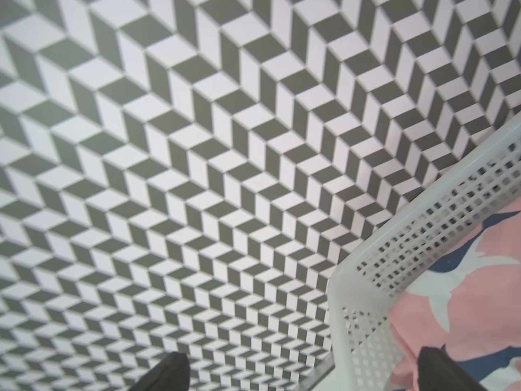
find the forward offset of the shorts @ (x=507, y=293) from the fingertips along the tool axis
Options: 18.7 cm | 8.8 cm
8.8 cm
Which direction and how far sideways to align the fingertips with the shorts @ (x=507, y=293)?
Options: right 18.5 cm | left 18.5 cm
right 18.5 cm
